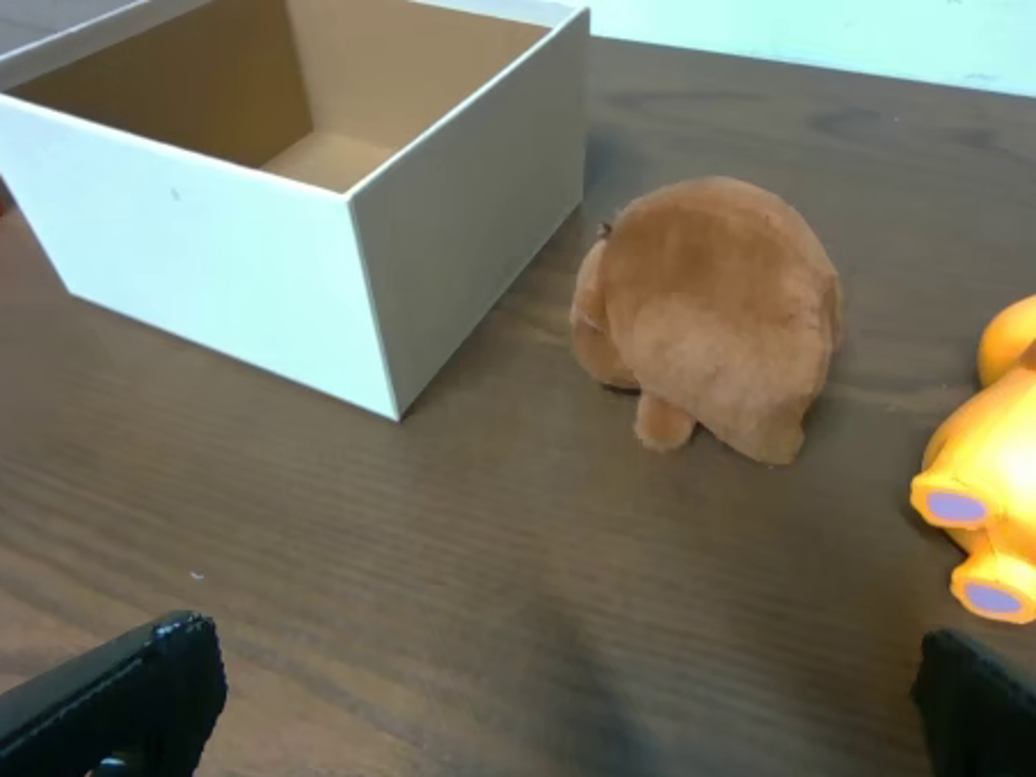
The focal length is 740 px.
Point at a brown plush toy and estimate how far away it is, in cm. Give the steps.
Location: (703, 318)
Edges: (576, 300), (837, 331)
Size in pixels = √((837 - 576)² + (331 - 300)²) = 263 px
True size ≈ 9.3 cm
Distance from the camera = focal length · true size / size in pixels = 740 · 9.3 / 263 = 26.2 cm
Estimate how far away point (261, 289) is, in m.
0.269
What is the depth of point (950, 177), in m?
0.437
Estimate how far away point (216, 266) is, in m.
0.271
